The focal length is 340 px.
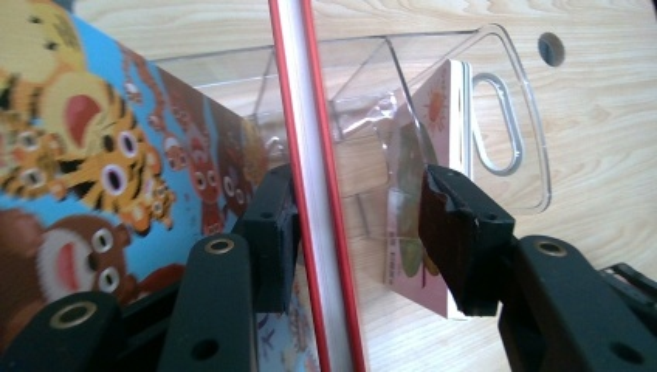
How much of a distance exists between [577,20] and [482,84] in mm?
214

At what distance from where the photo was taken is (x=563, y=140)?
446 millimetres

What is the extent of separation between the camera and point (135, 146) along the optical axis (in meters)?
0.110

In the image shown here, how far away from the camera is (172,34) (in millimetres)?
309

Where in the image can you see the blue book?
(93, 155)

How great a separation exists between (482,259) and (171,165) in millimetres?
112

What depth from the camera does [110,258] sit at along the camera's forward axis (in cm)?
8.7

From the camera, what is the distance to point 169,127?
13.6cm

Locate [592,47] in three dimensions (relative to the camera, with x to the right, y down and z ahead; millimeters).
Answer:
(384, -202, 486)

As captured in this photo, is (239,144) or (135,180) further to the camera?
(239,144)

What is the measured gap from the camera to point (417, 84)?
0.302 meters

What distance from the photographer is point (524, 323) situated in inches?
2.82

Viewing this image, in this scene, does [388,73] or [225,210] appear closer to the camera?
[225,210]

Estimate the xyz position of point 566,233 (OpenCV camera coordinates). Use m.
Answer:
(0.305, 0.061, 0.429)

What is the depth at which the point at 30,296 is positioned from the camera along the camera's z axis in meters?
0.063

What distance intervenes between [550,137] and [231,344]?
19.84 inches

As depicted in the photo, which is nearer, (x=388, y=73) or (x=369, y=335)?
(x=388, y=73)

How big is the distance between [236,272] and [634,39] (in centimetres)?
70.9
